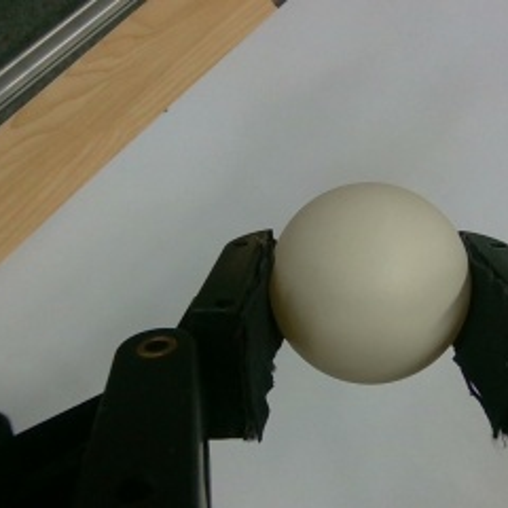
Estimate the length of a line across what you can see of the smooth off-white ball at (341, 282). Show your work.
Physical size ≈ 3.9 cm
Edge pixels: (271, 282), (468, 282)
Apparent size = 468 - 271 = 197 px
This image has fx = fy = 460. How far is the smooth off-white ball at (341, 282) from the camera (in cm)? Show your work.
Depth = focal length × physical size / apparent size = 460 × 3.9 / 197 = 9.1 cm
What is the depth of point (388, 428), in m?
0.269
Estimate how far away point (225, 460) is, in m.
0.265
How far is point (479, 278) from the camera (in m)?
0.091
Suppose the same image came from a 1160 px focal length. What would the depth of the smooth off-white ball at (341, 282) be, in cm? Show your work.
Depth = focal length × physical size / apparent size = 1160 × 3.9 / 197 = 23.0 cm
